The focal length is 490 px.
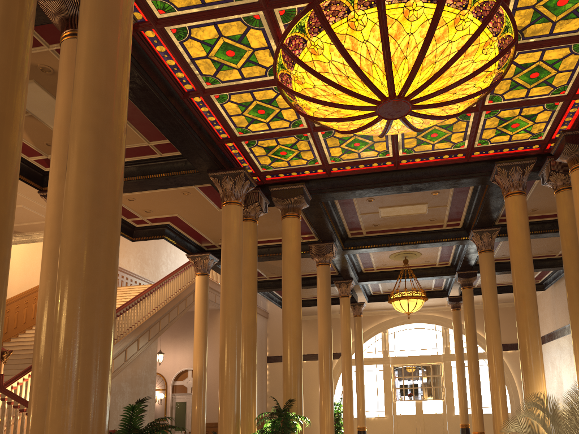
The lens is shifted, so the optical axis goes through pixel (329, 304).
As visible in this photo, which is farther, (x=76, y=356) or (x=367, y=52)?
(x=367, y=52)

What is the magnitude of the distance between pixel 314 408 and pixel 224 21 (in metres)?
20.8

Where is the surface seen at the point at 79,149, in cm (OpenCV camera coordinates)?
(-162, -100, 316)

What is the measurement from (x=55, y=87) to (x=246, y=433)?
583 centimetres

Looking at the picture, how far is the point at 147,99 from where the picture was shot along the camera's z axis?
626cm

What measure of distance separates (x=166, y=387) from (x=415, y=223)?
12.3 meters

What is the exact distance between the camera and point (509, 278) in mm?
18290

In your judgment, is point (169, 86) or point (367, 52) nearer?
point (367, 52)

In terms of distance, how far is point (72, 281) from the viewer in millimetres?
3000

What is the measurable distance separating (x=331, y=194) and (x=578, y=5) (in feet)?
16.2

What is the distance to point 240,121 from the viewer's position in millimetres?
7342

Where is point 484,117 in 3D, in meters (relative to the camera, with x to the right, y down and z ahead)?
(2.35, -2.84, 7.49)

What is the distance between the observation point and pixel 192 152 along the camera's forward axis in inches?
300

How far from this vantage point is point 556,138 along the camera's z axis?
26.8 feet

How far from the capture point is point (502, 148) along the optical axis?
8.34 meters

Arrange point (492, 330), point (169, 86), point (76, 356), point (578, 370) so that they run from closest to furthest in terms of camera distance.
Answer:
point (76, 356) → point (169, 86) → point (578, 370) → point (492, 330)

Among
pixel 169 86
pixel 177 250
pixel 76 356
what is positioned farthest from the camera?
pixel 177 250

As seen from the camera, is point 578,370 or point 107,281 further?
point 578,370

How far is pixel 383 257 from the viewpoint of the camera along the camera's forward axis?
14905 millimetres

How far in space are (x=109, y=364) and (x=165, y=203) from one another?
789 cm

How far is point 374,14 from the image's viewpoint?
503 centimetres

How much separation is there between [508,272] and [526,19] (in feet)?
36.9

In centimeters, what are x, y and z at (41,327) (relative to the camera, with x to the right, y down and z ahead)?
(-228, 18, 392)
